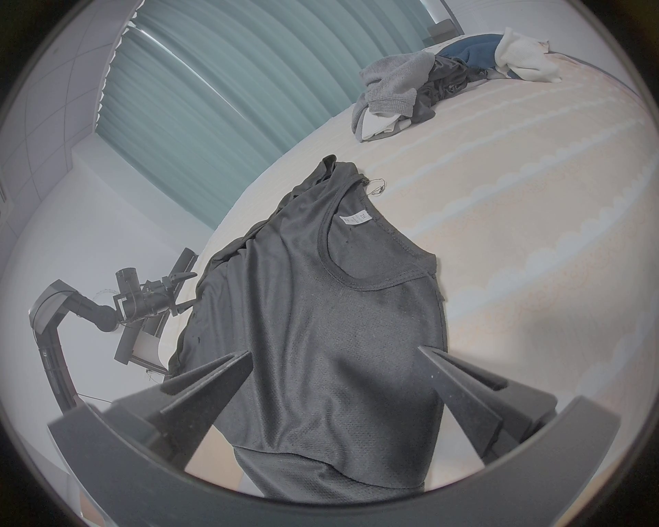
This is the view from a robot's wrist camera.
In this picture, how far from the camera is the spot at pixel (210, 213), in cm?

209.6

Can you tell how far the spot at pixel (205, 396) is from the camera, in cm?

5.0

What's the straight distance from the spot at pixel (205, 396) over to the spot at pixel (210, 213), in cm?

267.7

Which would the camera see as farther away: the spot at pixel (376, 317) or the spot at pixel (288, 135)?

spot at pixel (288, 135)

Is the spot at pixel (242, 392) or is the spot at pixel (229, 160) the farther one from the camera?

spot at pixel (229, 160)

